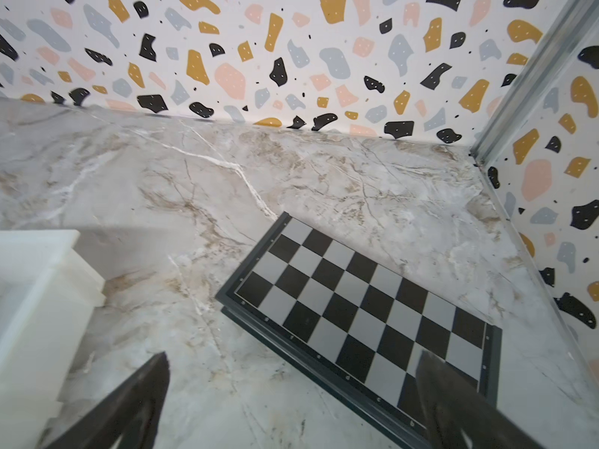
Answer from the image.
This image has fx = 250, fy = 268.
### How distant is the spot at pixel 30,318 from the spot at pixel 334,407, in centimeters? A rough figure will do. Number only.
25

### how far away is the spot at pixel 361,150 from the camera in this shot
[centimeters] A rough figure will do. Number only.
45

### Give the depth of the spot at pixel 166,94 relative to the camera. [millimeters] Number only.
487

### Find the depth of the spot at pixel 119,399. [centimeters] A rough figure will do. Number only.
7

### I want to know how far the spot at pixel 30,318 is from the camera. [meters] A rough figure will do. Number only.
0.18

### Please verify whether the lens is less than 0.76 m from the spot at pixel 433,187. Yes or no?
yes

